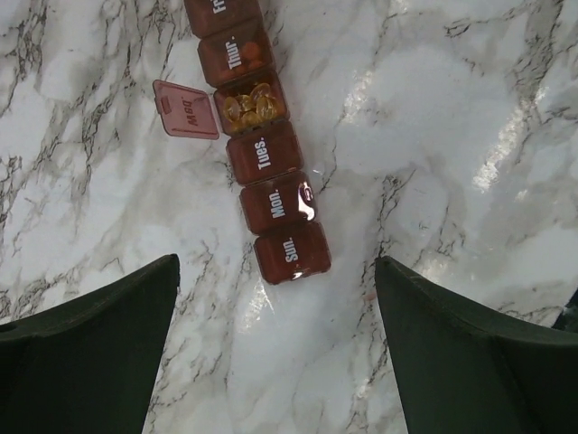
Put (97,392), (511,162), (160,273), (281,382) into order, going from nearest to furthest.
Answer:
(97,392) → (160,273) → (511,162) → (281,382)

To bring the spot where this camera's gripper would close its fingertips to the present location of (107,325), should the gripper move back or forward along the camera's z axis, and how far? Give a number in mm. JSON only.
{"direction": "back", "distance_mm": 57}

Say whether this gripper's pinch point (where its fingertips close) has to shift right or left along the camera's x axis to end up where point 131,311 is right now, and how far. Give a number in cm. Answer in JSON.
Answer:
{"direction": "left", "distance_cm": 4.2}

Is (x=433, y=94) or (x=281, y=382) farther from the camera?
(x=281, y=382)

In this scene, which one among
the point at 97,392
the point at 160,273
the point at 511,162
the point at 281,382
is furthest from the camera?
the point at 281,382

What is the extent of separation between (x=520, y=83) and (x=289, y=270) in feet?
0.524

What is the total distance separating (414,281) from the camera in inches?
4.38

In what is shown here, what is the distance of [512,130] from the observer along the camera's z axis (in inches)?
7.46

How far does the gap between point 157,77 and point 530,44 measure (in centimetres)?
21.7

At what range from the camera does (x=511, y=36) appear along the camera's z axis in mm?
187

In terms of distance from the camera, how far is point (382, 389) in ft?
0.697

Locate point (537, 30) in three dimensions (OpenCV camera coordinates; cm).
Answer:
(13.0, -10.0, 18.4)

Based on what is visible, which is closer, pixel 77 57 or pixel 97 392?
pixel 97 392

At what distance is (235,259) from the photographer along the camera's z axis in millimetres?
225

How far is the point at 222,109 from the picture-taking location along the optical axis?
19.8 cm

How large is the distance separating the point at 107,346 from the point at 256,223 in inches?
4.39

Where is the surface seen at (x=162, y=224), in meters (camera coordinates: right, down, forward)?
(-0.085, 0.002, 0.233)

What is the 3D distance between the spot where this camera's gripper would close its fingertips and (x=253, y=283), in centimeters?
7.9

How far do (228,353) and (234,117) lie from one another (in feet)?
0.484

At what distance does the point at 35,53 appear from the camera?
0.797 feet

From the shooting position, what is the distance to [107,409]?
0.092 metres

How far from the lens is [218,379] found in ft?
0.763

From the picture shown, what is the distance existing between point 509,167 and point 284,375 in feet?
0.590

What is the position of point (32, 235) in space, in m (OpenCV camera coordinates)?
(-0.188, 0.010, 0.253)

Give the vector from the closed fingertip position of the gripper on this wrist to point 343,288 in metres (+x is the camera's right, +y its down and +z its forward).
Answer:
(0.038, 0.022, 0.064)

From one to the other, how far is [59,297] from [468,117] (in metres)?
0.294
